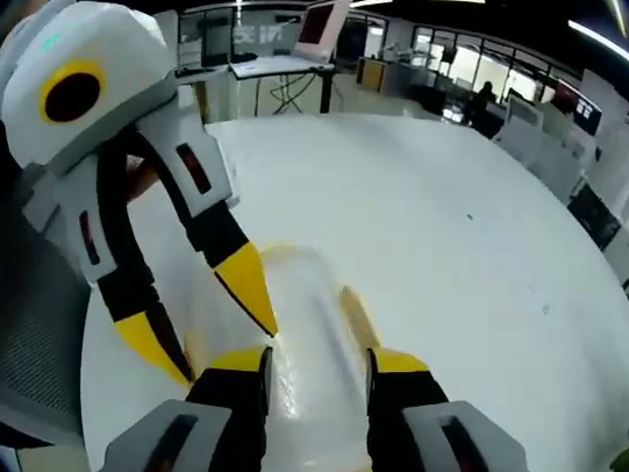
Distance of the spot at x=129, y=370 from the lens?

16.3 centimeters

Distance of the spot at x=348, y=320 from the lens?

23.0 centimeters

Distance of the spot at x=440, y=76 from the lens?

367.3 centimeters

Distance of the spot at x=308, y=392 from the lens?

17.8 centimeters

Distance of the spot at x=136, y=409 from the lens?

13.7 centimeters

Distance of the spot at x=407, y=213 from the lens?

35.7 centimeters

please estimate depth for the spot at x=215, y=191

10.2 centimeters

